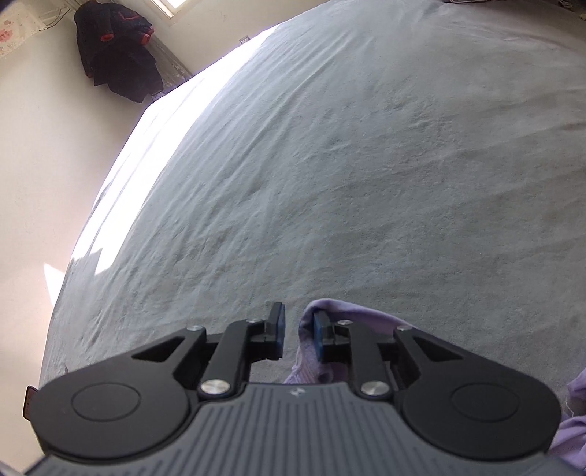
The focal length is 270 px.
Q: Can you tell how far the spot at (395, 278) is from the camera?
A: Relative to the camera, the spot at (395, 278) sits at a depth of 208 mm.
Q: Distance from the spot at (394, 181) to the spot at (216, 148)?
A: The straight-line distance between the spot at (216, 148) and the spot at (394, 181) is 376 mm.
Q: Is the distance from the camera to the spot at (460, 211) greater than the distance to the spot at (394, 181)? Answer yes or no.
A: No.
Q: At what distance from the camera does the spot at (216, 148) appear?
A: The spot at (216, 148) is at a depth of 499 mm.
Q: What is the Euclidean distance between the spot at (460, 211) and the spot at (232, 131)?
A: The distance of the spot at (460, 211) from the spot at (232, 131) is about 446 mm.
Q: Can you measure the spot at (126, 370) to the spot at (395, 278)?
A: The spot at (126, 370) and the spot at (395, 278) sit about 198 mm from each other.
